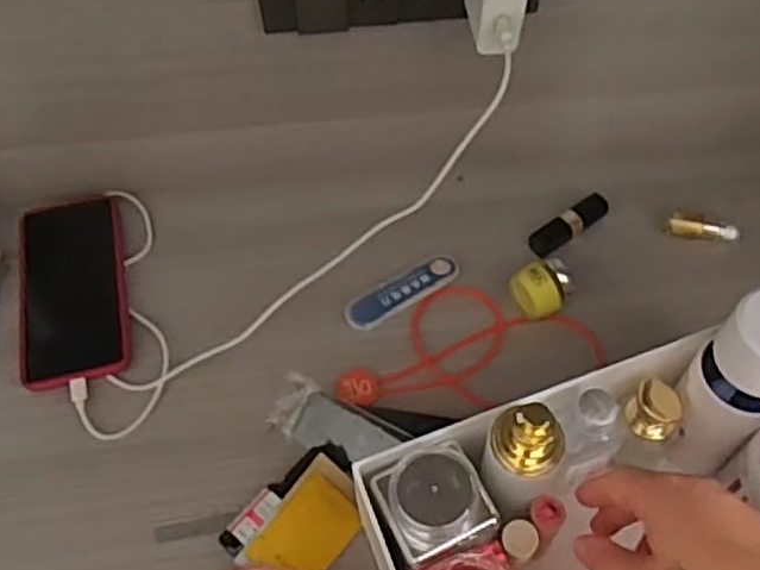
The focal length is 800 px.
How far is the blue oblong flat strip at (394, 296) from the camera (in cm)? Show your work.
Edge pixels: (348, 322), (456, 260)
Physical span ≈ 10.0 cm
Apparent span = sqrt((456 - 348)^2 + (322 - 260)^2) = 125 px
Distance = focal length * physical span / apparent span = 800 * 10.0 / 125 = 64.0 cm
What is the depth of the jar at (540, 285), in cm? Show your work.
Edge pixels: (516, 303), (570, 274)
Physical span ≈ 4.8 cm
Apparent span = sqrt((570 - 516)^2 + (303 - 274)^2) = 61 px
Distance = focal length * physical span / apparent span = 800 * 4.8 / 61 = 63.0 cm
